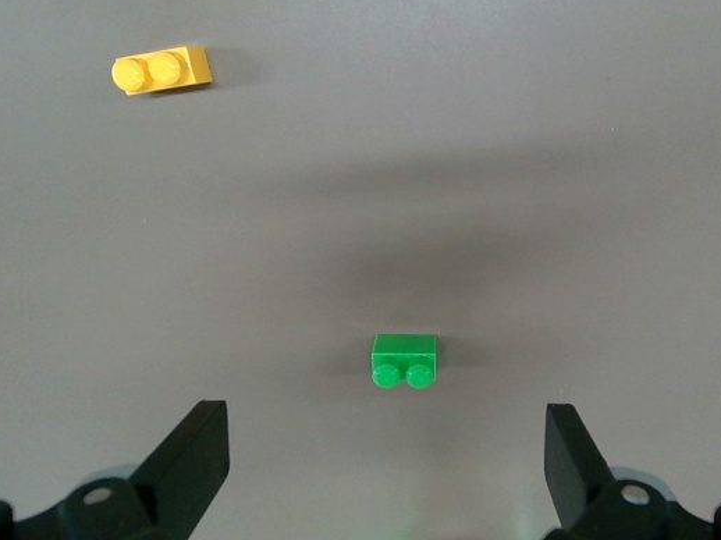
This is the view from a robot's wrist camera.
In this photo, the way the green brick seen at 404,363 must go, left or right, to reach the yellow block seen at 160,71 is left.
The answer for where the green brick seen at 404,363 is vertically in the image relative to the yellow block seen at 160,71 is down.
